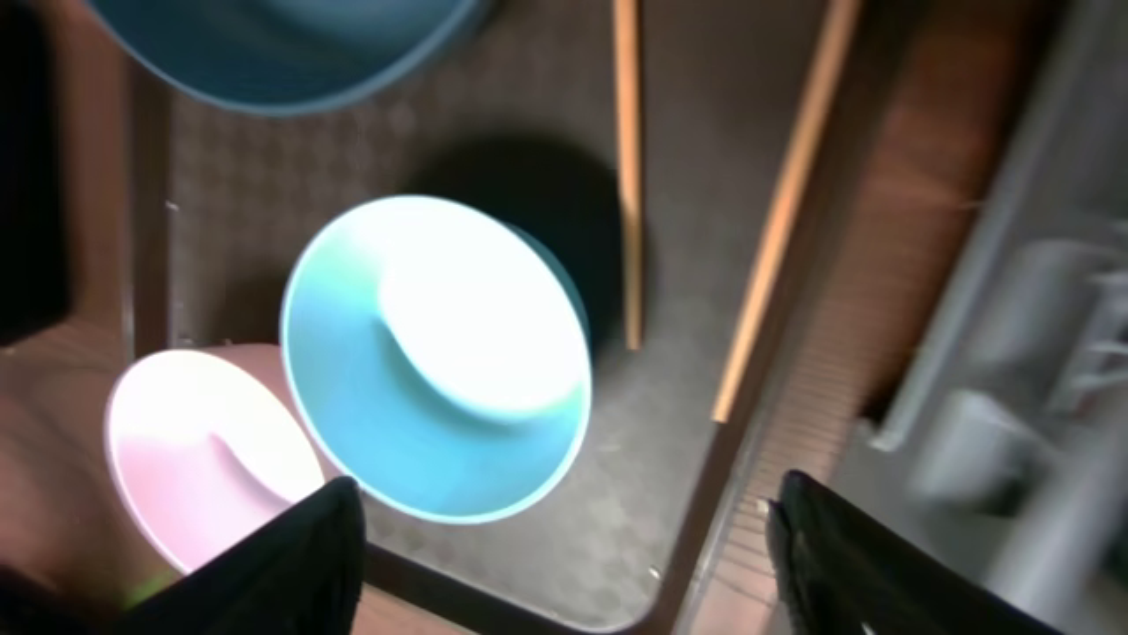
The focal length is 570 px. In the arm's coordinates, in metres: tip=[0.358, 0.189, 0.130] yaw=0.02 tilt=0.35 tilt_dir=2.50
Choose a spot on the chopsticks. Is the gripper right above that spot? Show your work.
Chopsticks: pixel (786, 210)
Going straight down, the gripper lands at: (657, 332)
Offset right in the picture: about 0.043 m
Offset up in the picture: about 0.047 m
Picture right, in the arm's axes = (cos(yaw), sin(yaw)) = (cos(0.02), sin(0.02)) = (1.000, 0.020)
Picture up, in the arm's axes = (-sin(yaw), cos(yaw)) = (-0.020, 1.000)
Move = offset right * picture right + offset up * picture up = 0.043 * (1.000, 0.020) + 0.047 * (-0.020, 1.000) = (0.042, 0.048) m
Goal = tip + move = (0.358, 0.189) + (0.042, 0.048) = (0.400, 0.237) m
Distance to move = sqrt(0.042^2 + 0.048^2) = 0.064 m
Lined up (within 0.02 m)? 0.064 >= 0.02, so no
